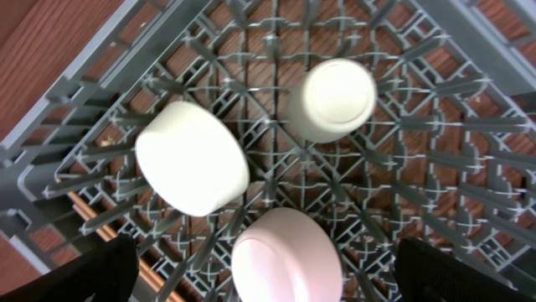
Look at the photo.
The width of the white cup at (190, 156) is 10 cm.
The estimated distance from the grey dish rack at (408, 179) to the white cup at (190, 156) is 26 cm.
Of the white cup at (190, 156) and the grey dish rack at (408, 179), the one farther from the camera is the grey dish rack.
